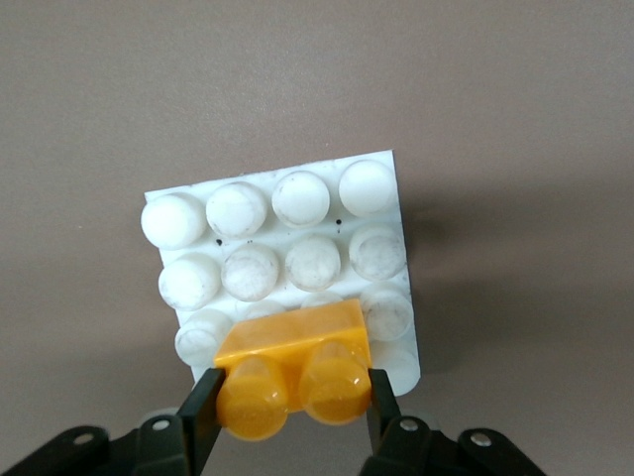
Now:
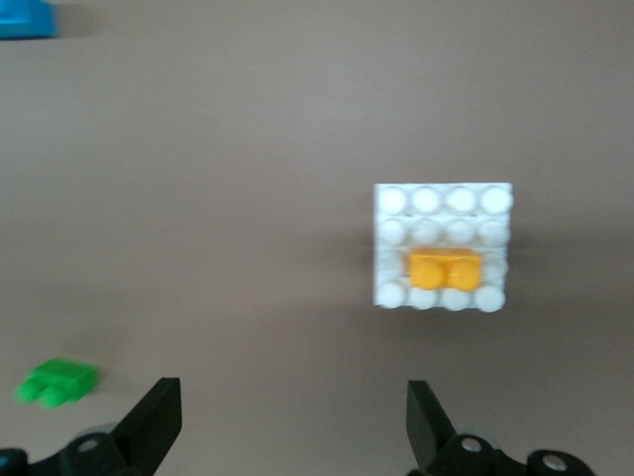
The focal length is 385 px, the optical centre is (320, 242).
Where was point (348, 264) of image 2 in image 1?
[134, 349]
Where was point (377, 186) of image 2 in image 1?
[146, 198]
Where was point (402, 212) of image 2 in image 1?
[197, 240]
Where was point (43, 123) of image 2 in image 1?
out of view
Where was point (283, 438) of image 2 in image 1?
out of view
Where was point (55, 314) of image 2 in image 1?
out of view
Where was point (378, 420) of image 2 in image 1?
out of view
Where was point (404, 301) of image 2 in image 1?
hidden
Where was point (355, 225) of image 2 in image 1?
[126, 278]
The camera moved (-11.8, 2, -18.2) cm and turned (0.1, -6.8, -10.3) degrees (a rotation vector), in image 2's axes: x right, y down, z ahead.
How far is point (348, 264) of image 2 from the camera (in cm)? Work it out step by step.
In image 1: (134, 349)
Lens distortion: small
Without the rotation = (134, 349) rotated by (-0.1, 6.8, 10.3) degrees = (172, 315)
Disparity in x = 172 − 348 = -176 px
Pixels from centre = 172 − 320 = -148 px
Depth = (focal length × move right − pixels from centre × move ahead) / disparity = (385 × (-11.8) − (-148) × (-18.2)) / (-176) = (-4543 − 2693.6) / (-176) = -7236.6 / (-176) = 41.1 cm
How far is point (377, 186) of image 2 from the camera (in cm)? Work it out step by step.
In image 1: (146, 198)
Lens distortion: small
Without the rotation = (146, 198) rotated by (-0.1, 6.8, 10.3) degrees = (208, 175)
Disparity in x = 208 − 377 = -169 px
Pixels from centre = 208 − 320 = -112 px
Depth = (focal length × move right − pixels from centre × move ahead) / disparity = (385 × (-11.8) − (-112) × (-18.2)) / (-169) = (-4543 − 2038.4) / (-169) = -6581.4 / (-169) = 38.9 cm
